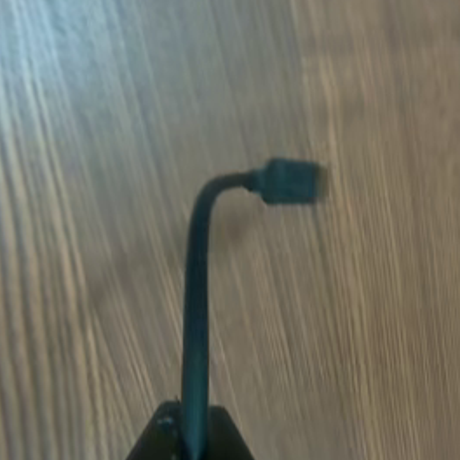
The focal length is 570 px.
Jaw opening for the small plug?
Options: 14.7 centimeters | 4.0 centimeters | 7.7 centimeters | 2.1 centimeters
Answer:
2.1 centimeters
distance from camera to the small plug?
Options: 16.5 centimeters | 27.3 centimeters
Answer:
27.3 centimeters
